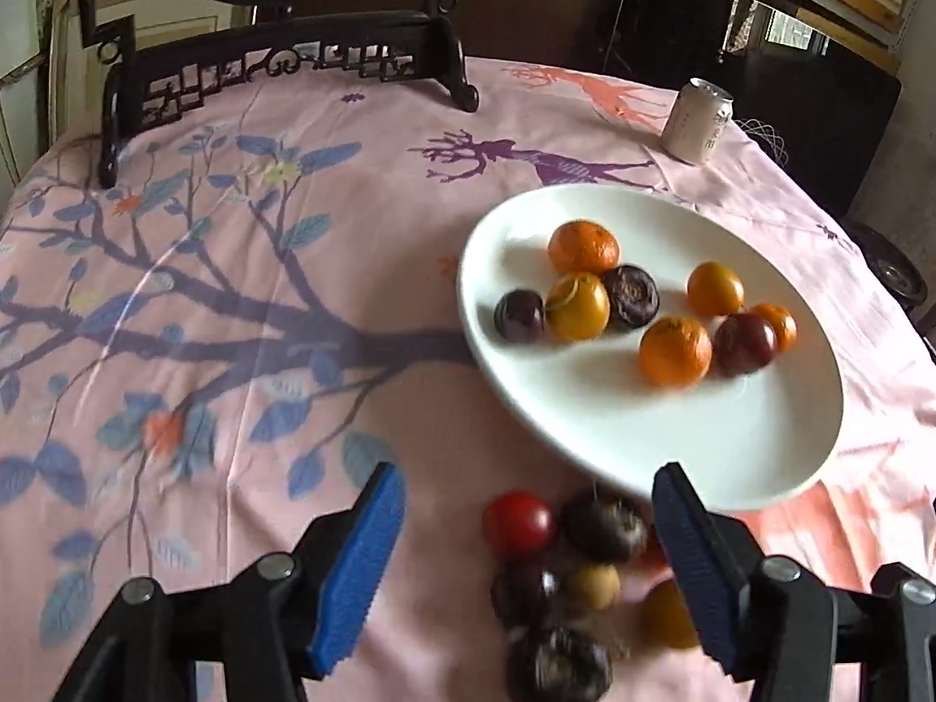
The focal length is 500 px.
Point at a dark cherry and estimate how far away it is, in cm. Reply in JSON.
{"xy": [519, 315], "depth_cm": 26.1}
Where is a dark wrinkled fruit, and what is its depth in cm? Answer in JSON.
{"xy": [559, 671], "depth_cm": 15.8}
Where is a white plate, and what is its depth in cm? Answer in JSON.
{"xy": [754, 440], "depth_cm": 27.0}
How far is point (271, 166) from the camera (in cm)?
34.8
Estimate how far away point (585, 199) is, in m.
0.353
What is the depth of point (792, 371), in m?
0.308
